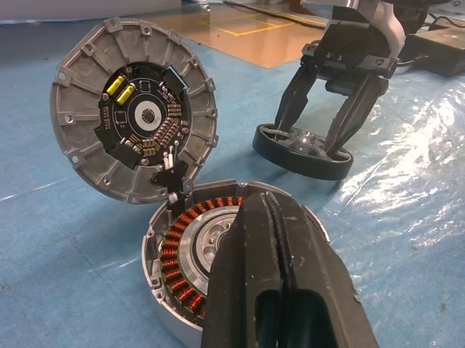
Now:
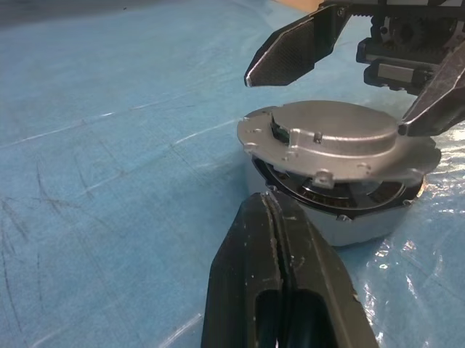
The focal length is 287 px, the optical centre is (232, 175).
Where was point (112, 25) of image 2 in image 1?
[27, 79]
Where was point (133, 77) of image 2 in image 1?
[41, 147]
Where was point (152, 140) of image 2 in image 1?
[51, 233]
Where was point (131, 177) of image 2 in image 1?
[15, 292]
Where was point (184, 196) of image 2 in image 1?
[81, 313]
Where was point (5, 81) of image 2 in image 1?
out of view
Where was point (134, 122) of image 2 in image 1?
[33, 208]
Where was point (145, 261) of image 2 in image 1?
out of view
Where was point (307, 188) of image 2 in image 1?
hidden
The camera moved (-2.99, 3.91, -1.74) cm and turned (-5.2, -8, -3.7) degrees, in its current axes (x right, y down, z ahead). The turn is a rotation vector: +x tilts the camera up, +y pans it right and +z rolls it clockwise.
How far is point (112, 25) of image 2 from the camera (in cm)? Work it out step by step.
Match in image 1: (27, 79)
Lens distortion: small
With the camera's turn undone = (27, 79) rotated by (5.2, 8, 3.7) degrees = (83, 47)
Parallax in x = 83 - 112 = -29 px
Pixels from centre = 83 - 232 = -149 px
Depth = (focal length * move right - pixels from centre * move ahead) / parallax = (287 * (-2.99) - (-149) * (-1.74)) / (-29) = (-858.13 - 259.26) / (-29) = -1117.39 / (-29) = 38.5 cm
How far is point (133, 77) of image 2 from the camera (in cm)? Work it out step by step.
Match in image 1: (41, 147)
Lens distortion: small
With the camera's turn undone = (41, 147) rotated by (5.2, 8, 3.7) degrees = (95, 113)
Parallax in x = 95 - 133 = -38 px
Pixels from centre = 95 - 232 = -137 px
Depth = (focal length * move right - pixels from centre * move ahead) / parallax = (287 * (-2.99) - (-137) * (-1.74)) / (-38) = (-858.13 - 238.38) / (-38) = -1096.51 / (-38) = 28.9 cm
